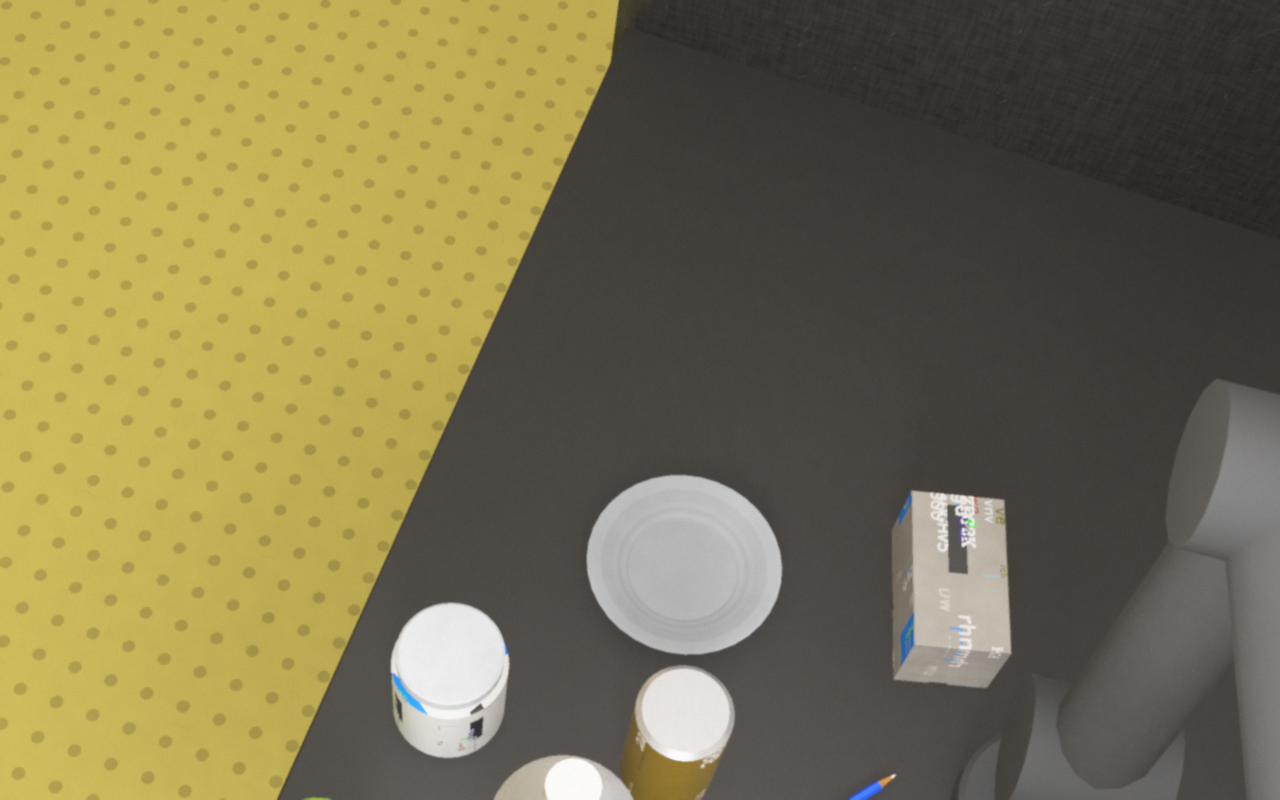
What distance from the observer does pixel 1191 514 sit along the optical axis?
93.8cm

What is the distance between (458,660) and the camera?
1.238 meters

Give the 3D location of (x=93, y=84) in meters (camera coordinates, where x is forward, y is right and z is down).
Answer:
(2.334, -0.689, -0.398)

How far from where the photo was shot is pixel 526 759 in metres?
1.317

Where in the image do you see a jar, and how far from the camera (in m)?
[449,680], 1.230 m

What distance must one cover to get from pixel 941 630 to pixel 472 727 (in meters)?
0.340

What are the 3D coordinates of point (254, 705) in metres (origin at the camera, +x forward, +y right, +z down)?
(1.954, -0.407, 0.322)

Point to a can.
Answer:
[676, 735]

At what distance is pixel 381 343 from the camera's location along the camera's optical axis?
2189 mm

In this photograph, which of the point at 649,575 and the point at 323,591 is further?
the point at 323,591

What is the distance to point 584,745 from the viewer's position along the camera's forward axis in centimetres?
132.7

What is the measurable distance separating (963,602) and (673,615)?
0.700 ft

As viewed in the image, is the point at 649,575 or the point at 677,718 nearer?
the point at 677,718

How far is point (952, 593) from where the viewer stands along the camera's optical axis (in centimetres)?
133.8

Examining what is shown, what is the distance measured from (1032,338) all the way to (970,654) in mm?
330

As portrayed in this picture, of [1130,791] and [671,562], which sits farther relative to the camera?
[671,562]

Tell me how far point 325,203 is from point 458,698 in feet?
3.850

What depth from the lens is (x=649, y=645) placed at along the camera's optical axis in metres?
1.351

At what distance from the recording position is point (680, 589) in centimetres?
139.0
